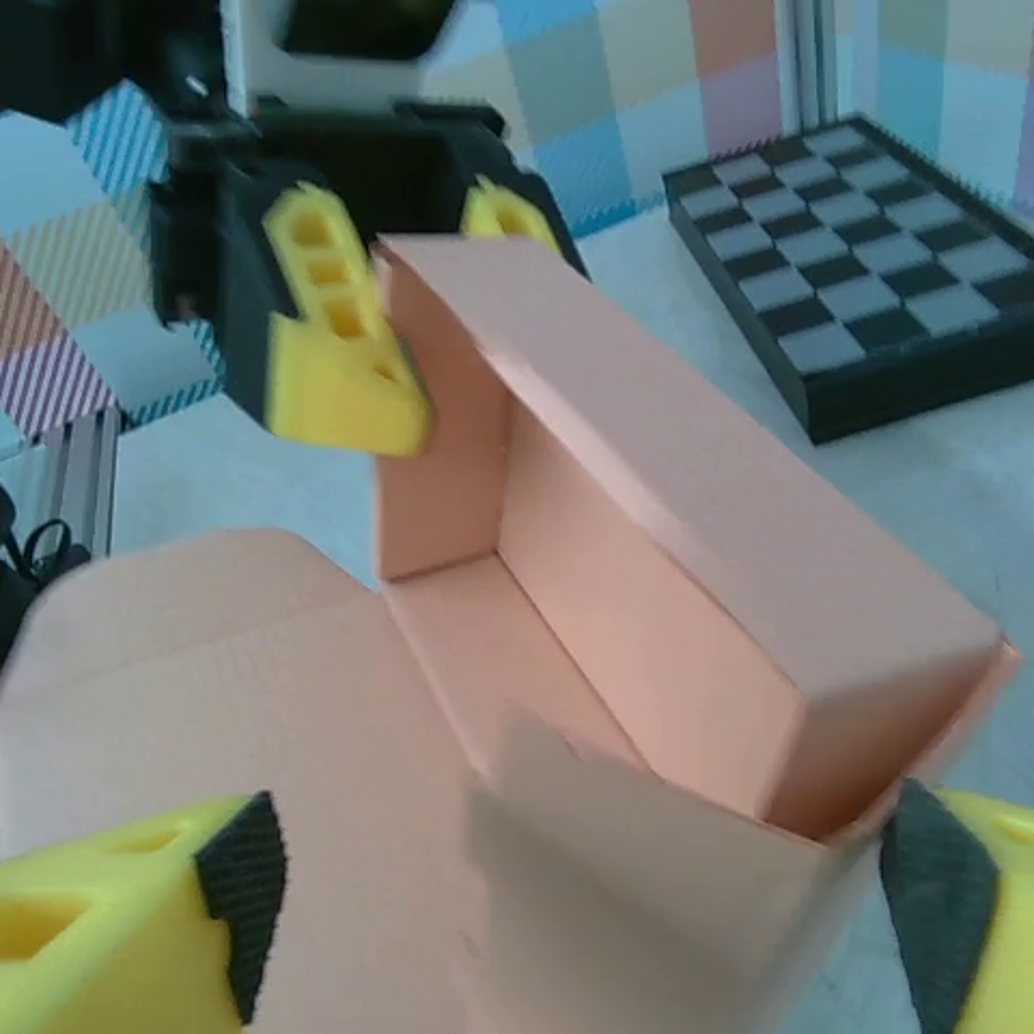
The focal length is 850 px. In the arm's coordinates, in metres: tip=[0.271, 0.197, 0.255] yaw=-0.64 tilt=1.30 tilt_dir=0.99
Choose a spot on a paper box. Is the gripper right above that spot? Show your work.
Paper box: pixel (627, 561)
Going straight down, the gripper lands at: (666, 1031)
Error right in the image: about 0.001 m
Error up in the image: about 0.091 m
Image right, in the arm's axes = (cos(yaw), sin(yaw)) = (cos(-0.64), sin(-0.64)) = (0.802, -0.597)
Image up, in the arm's axes = (-sin(yaw), cos(yaw)) = (0.597, 0.802)
Move = error right * image right + error up * image up = 0.001 * (0.802, -0.597) + 0.091 * (0.597, 0.802) = (0.055, 0.072) m
Target = tip + move = (0.271, 0.197) + (0.055, 0.072) = (0.326, 0.269) m
Distance to move = sqrt(0.055^2 + 0.072^2) = 0.091 m
Lined up (within 0.02 m)? 0.091 >= 0.02, so no
